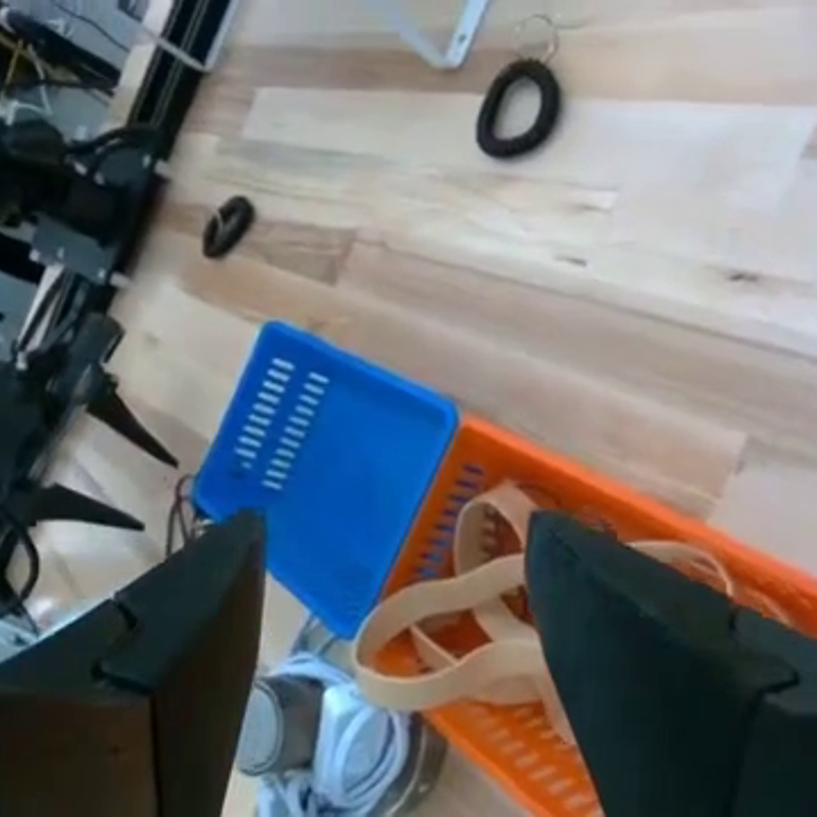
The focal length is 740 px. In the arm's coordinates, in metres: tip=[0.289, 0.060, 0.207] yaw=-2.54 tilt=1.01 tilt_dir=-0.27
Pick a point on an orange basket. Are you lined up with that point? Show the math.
Orange basket: at (504, 736)
Where the gripper would land if lowered straight down: (813, 620)
Gap right in the picture ≈ -0.102 m
Gap up in the picture ≈ -0.041 m
Picture right, in the arm's axes = (cos(yaw), sin(yaw)) = (cos(-2.54), sin(-2.54)) = (-0.824, -0.566)
Picture up, in the arm's axes = (-sin(yaw), cos(yaw)) = (0.566, -0.824)
Move = gap right · picture right + gap up · picture up = -0.102 · (-0.824, -0.566) + (-0.041) · (0.566, -0.824) = (0.061, 0.092) m
Target = tip + move = (0.289, 0.060) + (0.061, 0.092) = (0.350, 0.152) m
Distance to move = √(0.061² + 0.092²) = 0.110 m
Lined up (within 0.02 m)? 0.110 ≥ 0.02, so no
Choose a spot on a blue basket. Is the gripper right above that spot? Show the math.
Blue basket: at (334, 434)
Where the gripper would land if lowered straight down: (813, 620)
Gap right in the picture ≈ -0.223 m
Gap up in the picture ≈ 0.117 m
Picture right, in the arm's axes = (cos(yaw), sin(yaw)) = (cos(-2.54), sin(-2.54)) = (-0.824, -0.566)
Picture up, in the arm's axes = (-sin(yaw), cos(yaw)) = (0.566, -0.824)
Move = gap right · picture right + gap up · picture up = -0.223 · (-0.824, -0.566) + 0.117 · (0.566, -0.824) = (0.250, 0.030) m
Target = tip + move = (0.289, 0.060) + (0.250, 0.030) = (0.539, 0.090) m
Distance to move = √(0.250² + 0.030²) = 0.252 m
Lined up (within 0.02 m)? 0.252 ≥ 0.02, so no
